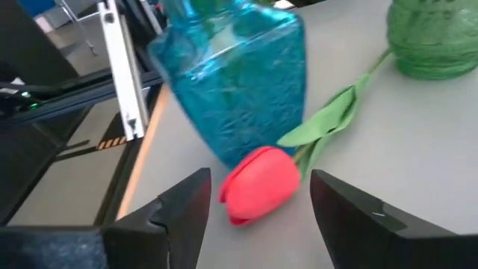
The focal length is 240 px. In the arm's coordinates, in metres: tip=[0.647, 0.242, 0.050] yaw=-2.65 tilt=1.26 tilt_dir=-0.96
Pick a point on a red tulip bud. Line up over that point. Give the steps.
Red tulip bud: at (261, 184)
Spot straight below the gripper: (277, 204)
Gap right in the picture ≈ -0.004 m
Gap up in the picture ≈ 0.007 m
Picture right, in the arm's axes = (cos(yaw), sin(yaw)) = (cos(-2.65), sin(-2.65)) = (-0.882, -0.472)
Picture up, in the arm's axes = (-sin(yaw), cos(yaw)) = (0.472, -0.882)
Move = gap right * picture right + gap up * picture up = -0.004 * (-0.882, -0.472) + 0.007 * (0.472, -0.882) = (0.007, -0.004) m
Goal = tip + move = (0.647, 0.242) + (0.007, -0.004) = (0.654, 0.238) m
Length of the move = sqrt(0.007^2 + (-0.004)^2) = 0.008 m
Lined up already (within 0.02 m)? 0.008 < 0.02, so yes
